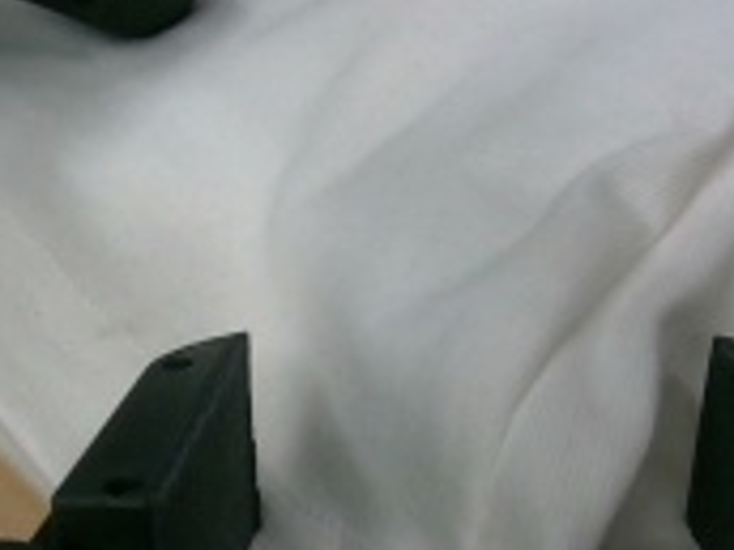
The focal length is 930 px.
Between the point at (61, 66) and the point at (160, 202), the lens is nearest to the point at (160, 202).
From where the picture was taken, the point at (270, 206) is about 12.6 centimeters away.
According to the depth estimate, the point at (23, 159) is 14.9 centimeters from the camera.
